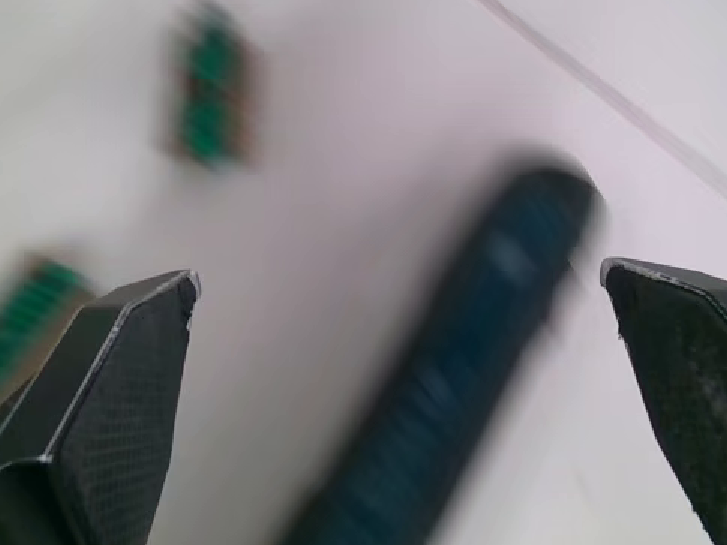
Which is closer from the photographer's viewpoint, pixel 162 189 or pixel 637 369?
pixel 637 369

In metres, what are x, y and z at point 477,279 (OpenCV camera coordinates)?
(0.032, 0.002, 0.167)

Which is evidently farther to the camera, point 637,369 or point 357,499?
point 357,499

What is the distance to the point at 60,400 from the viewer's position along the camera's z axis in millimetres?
62

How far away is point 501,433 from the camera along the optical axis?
0.517 ft

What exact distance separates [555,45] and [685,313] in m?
0.151

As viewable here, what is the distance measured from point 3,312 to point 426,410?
116mm

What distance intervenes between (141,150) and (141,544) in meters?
0.123

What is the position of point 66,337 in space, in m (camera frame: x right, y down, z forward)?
(-0.036, 0.008, 0.071)

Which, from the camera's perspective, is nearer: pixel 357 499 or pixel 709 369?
pixel 709 369

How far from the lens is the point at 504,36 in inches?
7.87

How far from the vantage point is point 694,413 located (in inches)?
3.04

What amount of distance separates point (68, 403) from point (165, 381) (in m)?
0.025

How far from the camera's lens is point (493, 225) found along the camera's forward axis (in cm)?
17.4

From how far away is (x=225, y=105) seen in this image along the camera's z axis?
0.576 ft

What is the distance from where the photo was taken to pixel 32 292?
0.158m

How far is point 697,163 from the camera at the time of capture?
7.77 inches

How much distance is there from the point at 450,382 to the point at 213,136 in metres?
0.098

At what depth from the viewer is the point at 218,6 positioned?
181mm

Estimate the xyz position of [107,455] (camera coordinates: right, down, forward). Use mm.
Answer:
(-29, 21, 67)

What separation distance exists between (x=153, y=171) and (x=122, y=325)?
10.9 centimetres
